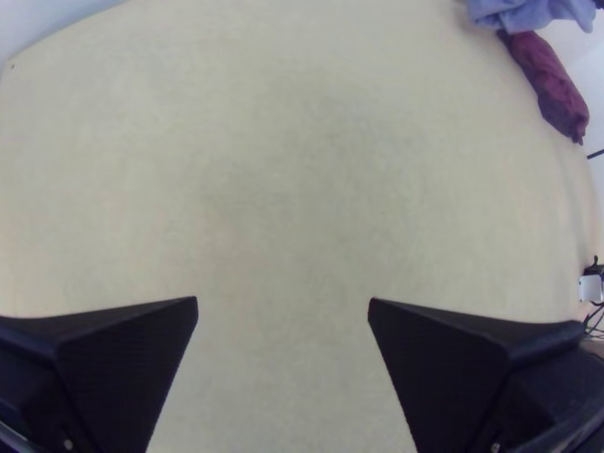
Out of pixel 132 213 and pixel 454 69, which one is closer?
pixel 132 213

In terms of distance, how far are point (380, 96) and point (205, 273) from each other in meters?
0.279

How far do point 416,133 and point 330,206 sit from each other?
15.1cm

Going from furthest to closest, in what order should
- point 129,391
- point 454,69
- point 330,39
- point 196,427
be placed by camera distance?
point 454,69, point 330,39, point 196,427, point 129,391

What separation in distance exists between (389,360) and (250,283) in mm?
176

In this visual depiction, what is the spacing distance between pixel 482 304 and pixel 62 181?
19.89 inches

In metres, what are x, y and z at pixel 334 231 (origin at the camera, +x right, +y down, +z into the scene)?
(0.031, 0.005, 0.275)

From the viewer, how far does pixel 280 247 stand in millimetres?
262

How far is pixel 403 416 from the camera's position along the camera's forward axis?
0.259 m

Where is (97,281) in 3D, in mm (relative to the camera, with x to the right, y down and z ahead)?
(-189, 51, 218)

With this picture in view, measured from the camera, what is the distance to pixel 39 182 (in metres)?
0.214

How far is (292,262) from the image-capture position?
0.262m

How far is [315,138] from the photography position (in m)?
0.288

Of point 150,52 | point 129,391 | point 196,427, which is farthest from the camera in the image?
point 150,52

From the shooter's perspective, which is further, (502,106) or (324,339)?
(502,106)

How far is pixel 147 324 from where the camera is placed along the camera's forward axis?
0.069 metres

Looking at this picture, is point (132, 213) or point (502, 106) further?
point (502, 106)

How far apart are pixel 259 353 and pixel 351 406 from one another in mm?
112

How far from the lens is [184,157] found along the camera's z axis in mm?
255

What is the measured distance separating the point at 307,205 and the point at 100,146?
8.81 inches

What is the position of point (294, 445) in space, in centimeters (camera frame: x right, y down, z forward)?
(-0.4, 22.0, 23.1)

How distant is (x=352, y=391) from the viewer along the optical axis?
0.253m

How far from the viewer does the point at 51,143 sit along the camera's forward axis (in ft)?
0.733
